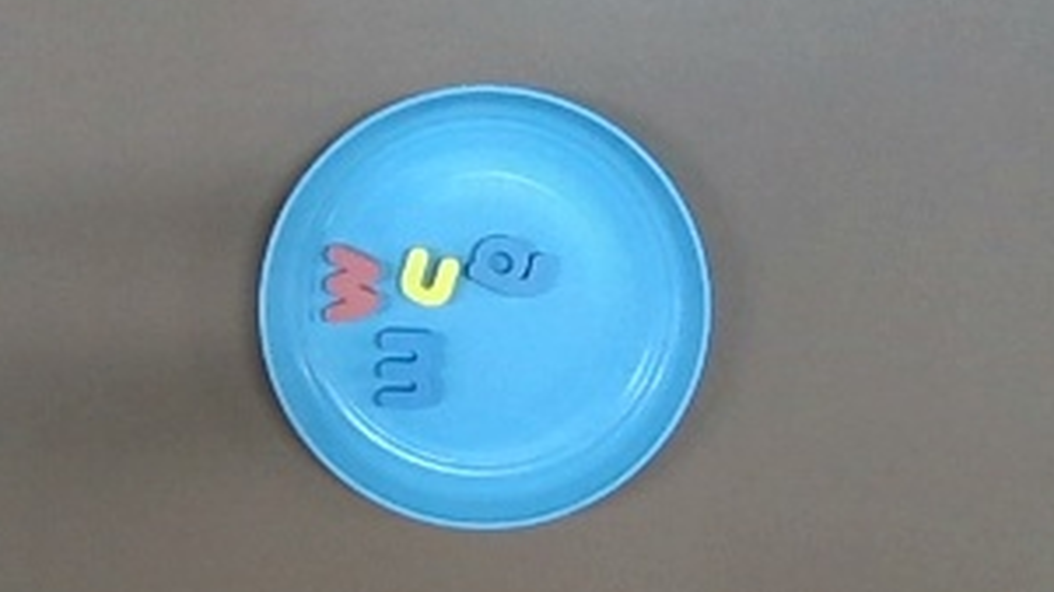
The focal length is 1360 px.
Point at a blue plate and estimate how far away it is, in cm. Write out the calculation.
Position in the image: (481, 278)
Opposite edges: (260, 308), (709, 308)
Apparent size = 709 − 260 = 449 px
True size ≈ 19.8 cm
Depth = focal length × true size / apparent size = 1360 × 19.8 / 449 = 60.0 cm
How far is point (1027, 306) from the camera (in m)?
0.61
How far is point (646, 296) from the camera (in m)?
0.61
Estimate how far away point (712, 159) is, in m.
0.61
